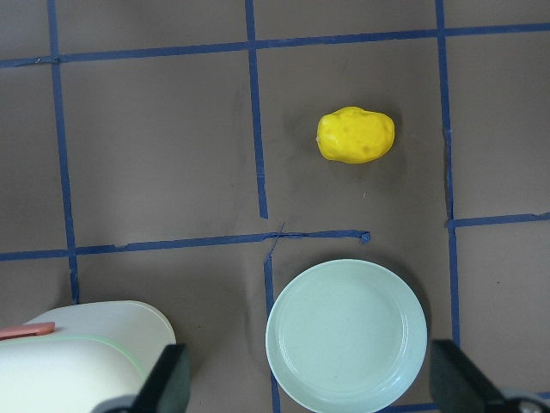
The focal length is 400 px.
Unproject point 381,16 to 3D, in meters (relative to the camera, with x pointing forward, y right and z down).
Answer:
(0.495, 0.129, -0.235)

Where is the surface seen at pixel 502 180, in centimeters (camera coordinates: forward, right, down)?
(50.8, 28.7, -3.3)

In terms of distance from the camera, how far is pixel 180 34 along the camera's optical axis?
492 millimetres

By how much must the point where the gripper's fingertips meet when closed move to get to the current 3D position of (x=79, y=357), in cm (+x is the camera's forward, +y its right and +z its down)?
(17.6, -17.8, 6.9)

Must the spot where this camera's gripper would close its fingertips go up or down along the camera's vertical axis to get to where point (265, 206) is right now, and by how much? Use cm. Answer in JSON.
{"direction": "up", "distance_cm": 5.7}

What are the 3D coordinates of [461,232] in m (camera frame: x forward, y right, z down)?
(0.511, 0.235, 0.033)

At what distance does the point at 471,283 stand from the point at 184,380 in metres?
0.471

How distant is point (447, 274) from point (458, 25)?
31.4 cm

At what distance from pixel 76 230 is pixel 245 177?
8.80 inches

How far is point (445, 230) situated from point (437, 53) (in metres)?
0.221

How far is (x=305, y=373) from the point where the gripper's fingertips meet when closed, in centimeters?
37.9

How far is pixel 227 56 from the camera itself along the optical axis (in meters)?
0.495

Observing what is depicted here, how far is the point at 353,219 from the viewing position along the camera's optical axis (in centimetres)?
50.8

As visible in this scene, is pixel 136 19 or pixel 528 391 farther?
pixel 528 391

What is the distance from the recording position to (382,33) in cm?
49.6

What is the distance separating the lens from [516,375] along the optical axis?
522mm

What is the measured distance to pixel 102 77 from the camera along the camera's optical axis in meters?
0.493

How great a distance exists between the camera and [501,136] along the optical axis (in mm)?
505

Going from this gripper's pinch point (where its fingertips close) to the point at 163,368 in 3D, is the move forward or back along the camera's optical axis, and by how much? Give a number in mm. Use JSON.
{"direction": "back", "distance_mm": 34}

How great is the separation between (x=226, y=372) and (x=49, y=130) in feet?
1.243

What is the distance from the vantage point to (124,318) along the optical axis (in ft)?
1.379

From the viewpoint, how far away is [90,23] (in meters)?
0.490

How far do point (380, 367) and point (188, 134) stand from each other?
15.03 inches
